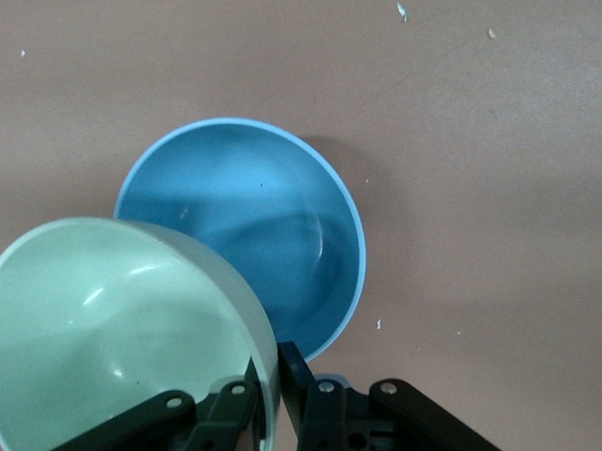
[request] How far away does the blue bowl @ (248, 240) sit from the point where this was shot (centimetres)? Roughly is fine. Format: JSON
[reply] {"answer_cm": 23}
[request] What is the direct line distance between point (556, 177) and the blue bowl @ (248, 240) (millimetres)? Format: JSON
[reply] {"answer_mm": 177}
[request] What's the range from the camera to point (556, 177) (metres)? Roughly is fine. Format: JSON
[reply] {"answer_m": 0.19}
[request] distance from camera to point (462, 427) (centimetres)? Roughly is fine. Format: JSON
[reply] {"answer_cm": 9}
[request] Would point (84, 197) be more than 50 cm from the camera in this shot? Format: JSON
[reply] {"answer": false}
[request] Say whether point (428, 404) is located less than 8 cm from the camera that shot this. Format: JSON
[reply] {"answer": false}
